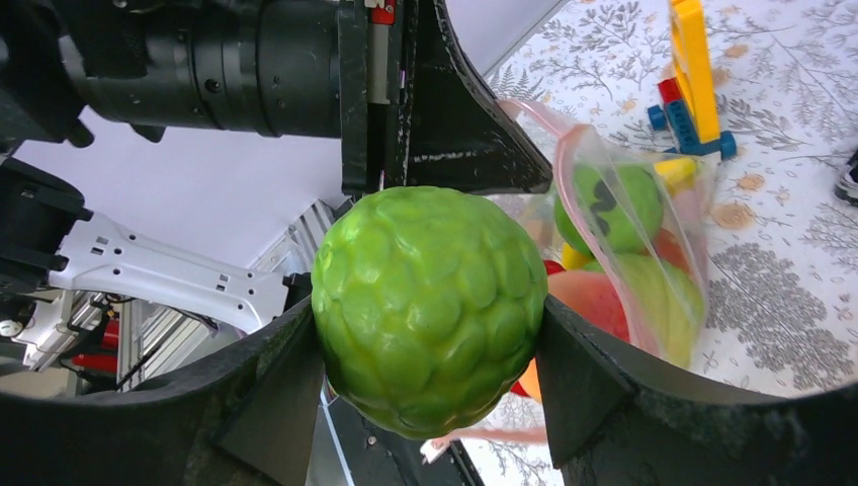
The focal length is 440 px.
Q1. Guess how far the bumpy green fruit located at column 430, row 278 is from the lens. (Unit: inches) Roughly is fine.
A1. 4

